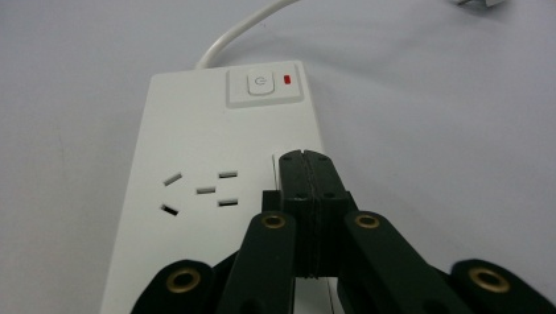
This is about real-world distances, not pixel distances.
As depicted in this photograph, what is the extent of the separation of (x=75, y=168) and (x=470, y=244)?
0.196 m

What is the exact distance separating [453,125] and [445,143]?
1.4 cm

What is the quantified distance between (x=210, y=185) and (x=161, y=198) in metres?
0.020

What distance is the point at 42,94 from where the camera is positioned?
0.615 feet

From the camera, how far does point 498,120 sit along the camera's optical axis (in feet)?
0.520

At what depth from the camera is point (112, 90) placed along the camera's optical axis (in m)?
0.187

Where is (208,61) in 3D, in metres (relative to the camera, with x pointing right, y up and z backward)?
(-0.045, 0.061, -0.182)

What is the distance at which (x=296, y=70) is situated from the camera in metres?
0.151

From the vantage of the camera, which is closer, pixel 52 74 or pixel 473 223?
pixel 473 223

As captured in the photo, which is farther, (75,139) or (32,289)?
(75,139)

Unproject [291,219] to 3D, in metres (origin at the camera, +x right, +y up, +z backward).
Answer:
(0.003, -0.016, -0.072)

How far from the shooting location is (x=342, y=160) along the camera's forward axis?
0.489 feet

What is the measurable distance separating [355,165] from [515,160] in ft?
0.263

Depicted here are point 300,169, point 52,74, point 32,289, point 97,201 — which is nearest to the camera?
point 300,169

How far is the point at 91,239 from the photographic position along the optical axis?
130mm

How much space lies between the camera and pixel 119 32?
223 millimetres

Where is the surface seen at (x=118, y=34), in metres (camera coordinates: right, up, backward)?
(-0.125, 0.095, -0.222)

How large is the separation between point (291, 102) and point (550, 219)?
0.126m

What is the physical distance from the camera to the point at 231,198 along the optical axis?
0.112 meters

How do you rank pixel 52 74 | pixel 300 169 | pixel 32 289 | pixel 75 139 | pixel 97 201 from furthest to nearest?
pixel 52 74 > pixel 75 139 > pixel 97 201 > pixel 32 289 > pixel 300 169

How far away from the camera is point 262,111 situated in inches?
5.40

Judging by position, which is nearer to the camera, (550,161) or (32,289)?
(32,289)

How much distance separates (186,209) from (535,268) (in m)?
0.141
